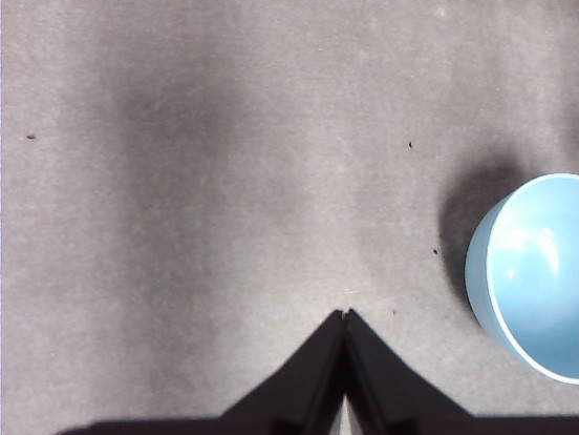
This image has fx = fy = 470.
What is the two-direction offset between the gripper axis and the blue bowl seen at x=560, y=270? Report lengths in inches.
Right: 5.9 inches / down: 2.8 inches.
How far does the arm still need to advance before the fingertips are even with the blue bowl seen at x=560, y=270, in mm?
182 millimeters.
